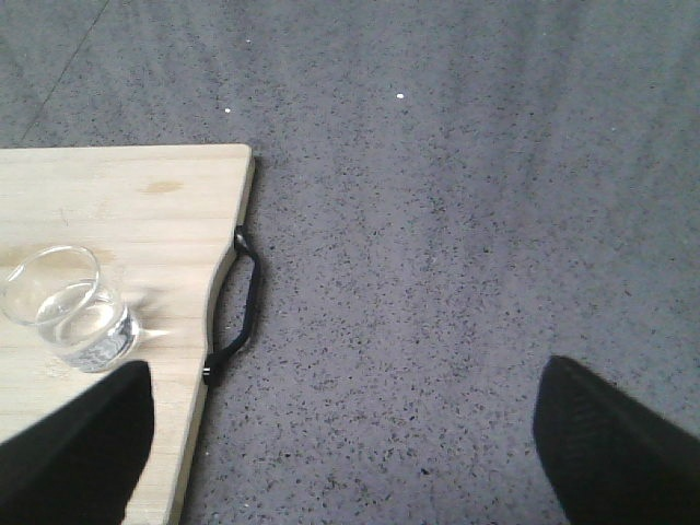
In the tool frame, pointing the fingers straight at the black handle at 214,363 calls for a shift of 8cm left and 10cm down.
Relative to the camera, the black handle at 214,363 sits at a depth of 31cm.
